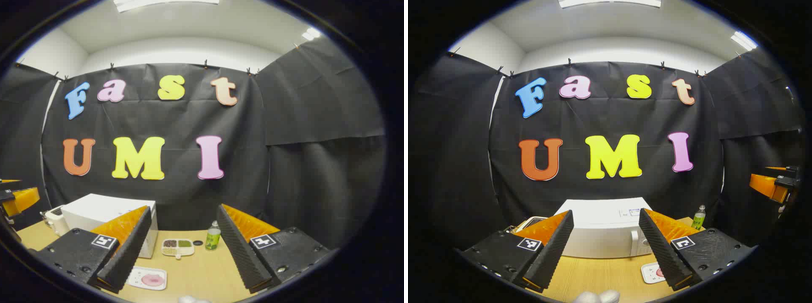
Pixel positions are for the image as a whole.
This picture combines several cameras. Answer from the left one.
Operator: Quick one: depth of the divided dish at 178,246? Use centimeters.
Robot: Its depth is about 51.9cm.
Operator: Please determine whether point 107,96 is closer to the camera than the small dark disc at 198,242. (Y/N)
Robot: N
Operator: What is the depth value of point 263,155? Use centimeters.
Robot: About 94.4cm.
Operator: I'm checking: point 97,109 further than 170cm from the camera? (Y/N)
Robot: N
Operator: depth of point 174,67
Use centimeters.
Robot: It's about 91.0cm away.
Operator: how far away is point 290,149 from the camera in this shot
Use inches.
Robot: About 28.8in.
